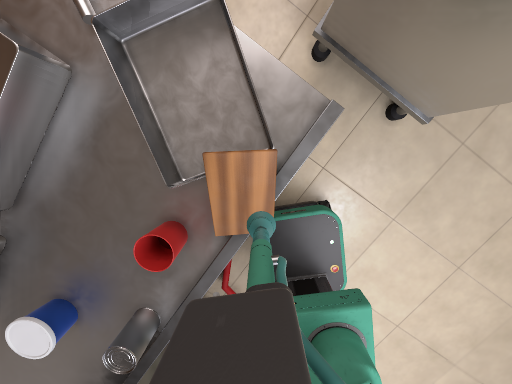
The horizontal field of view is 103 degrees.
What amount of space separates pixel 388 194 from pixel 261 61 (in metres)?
1.299

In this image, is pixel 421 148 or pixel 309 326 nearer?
pixel 309 326

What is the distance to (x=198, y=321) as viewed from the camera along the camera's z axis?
0.170ft

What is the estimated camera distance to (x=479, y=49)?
57.5 cm

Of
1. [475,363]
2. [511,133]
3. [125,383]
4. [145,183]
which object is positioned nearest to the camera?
[145,183]

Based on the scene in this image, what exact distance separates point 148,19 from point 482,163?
1.838 meters

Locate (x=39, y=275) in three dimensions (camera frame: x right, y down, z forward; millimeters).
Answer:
(-511, 197, 481)

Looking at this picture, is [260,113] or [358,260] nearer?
[260,113]

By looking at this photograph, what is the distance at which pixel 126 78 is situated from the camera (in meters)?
0.344

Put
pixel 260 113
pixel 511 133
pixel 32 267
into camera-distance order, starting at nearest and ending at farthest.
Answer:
pixel 260 113, pixel 32 267, pixel 511 133

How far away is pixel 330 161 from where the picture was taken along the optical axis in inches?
50.73

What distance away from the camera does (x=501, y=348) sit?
1541mm

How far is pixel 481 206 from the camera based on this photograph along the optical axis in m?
1.320

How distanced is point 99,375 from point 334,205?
129.7 cm

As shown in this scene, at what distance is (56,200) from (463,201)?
6.489 ft

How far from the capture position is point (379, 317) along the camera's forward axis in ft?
4.974

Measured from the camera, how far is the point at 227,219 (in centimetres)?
39.4

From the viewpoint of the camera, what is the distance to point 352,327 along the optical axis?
1.849 ft

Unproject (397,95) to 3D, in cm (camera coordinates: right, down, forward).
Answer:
(66.7, -45.5, 96.0)

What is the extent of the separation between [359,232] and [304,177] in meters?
0.540

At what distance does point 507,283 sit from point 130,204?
234.3 cm

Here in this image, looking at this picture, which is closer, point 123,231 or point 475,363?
point 123,231

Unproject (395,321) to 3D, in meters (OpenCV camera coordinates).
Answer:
(1.041, 0.966, 1.519)
